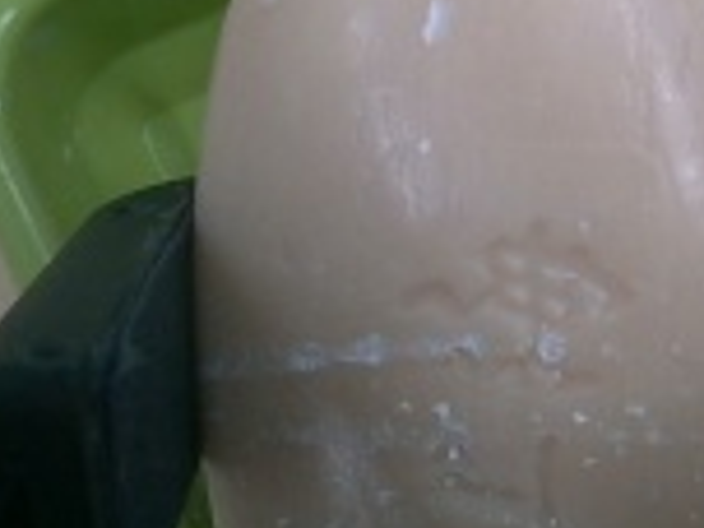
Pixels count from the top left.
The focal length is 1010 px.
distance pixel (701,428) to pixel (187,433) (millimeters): 44
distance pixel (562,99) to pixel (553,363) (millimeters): 21
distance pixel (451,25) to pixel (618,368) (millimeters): 30
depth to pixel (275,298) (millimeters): 85
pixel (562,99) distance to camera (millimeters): 77
